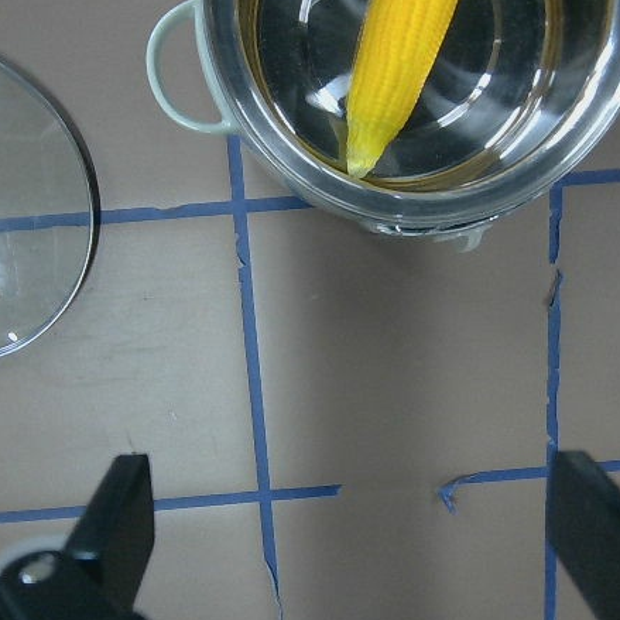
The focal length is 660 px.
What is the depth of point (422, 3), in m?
0.383
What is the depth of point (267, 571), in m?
0.556
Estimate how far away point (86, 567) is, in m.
0.107
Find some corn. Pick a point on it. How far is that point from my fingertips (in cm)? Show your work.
Where the fingertips would meet: at (348, 470), depth ≈ 15.9 cm
Corn: at (413, 4), depth ≈ 38.3 cm
Ahead = object depth − fingertip depth = 38.3 − 15.9 = 22.4 cm
Right of the fingertips ≈ 5.4 cm
Down from the fingertips ≈ -21.6 cm
Distance = √(ahead² + right² + down²) = √(22.4² + 5.4² + (-21.6)²) = 31.6 cm
